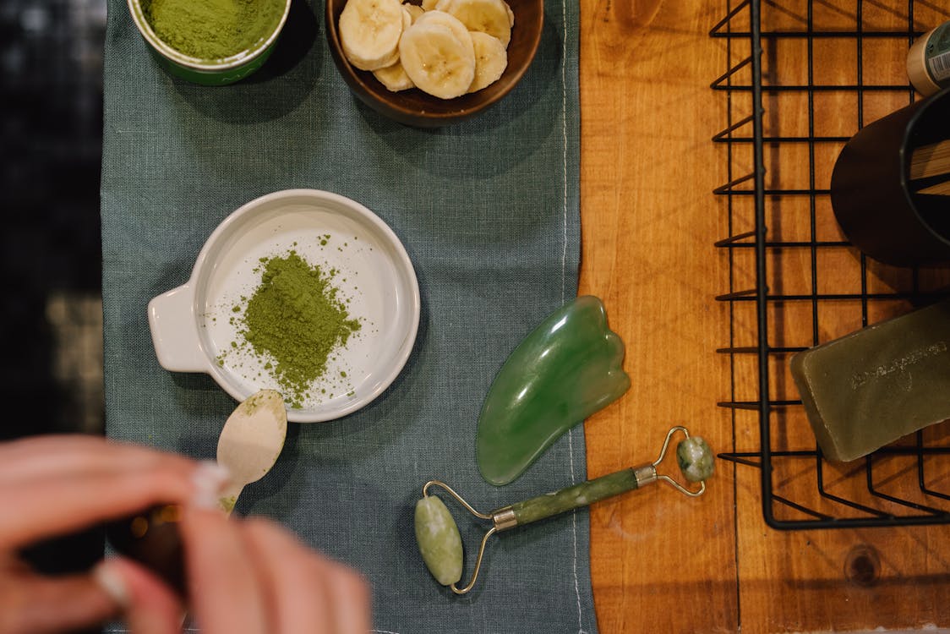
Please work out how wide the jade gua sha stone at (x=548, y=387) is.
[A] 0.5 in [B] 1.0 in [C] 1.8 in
C
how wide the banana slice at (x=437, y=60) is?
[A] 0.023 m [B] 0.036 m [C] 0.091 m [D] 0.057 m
B
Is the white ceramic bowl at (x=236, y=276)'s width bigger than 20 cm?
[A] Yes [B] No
B
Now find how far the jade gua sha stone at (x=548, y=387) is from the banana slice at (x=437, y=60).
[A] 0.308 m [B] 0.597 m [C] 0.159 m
C
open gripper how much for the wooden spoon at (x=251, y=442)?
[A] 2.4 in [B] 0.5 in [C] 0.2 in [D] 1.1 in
D
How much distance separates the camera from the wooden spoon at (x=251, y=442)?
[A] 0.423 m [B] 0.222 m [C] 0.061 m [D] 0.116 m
A
